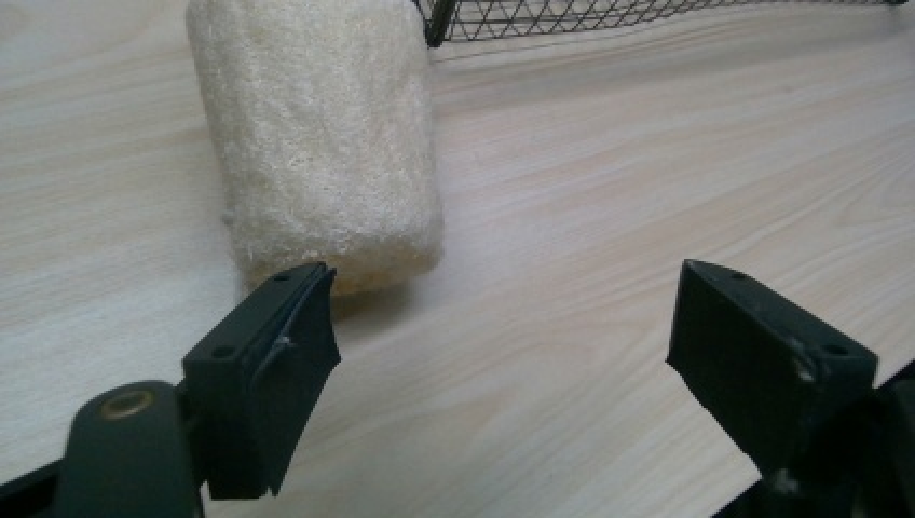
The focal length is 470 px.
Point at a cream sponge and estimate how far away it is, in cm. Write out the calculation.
Pixel: (313, 65)
Endpoints: (217, 151), (430, 132)
Size in pixels = √((430 - 217)² + (151 - 132)²) = 214 px
Actual size ≈ 5.3 cm
Distance = focal length × actual size / size in pixels = 470 × 5.3 / 214 = 11.6 cm
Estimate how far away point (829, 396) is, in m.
0.064
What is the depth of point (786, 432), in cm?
6.8
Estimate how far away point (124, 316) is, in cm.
13.7
